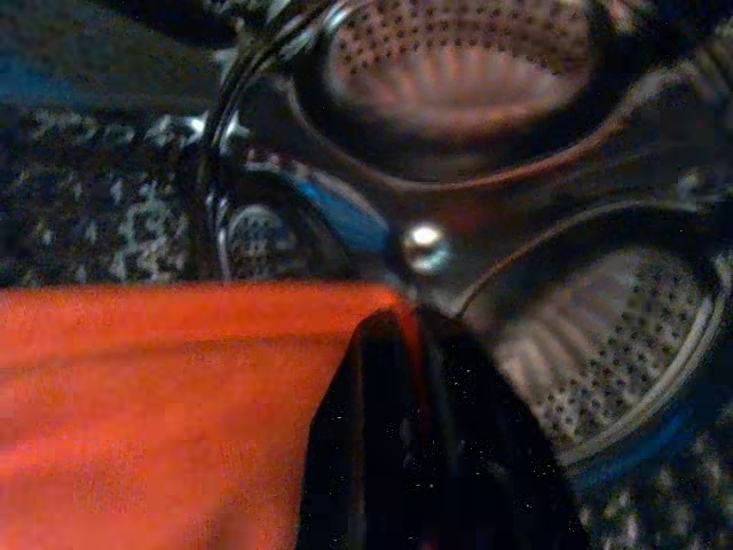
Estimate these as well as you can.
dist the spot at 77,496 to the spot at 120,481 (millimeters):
12
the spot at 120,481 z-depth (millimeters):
126
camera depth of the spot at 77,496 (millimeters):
125
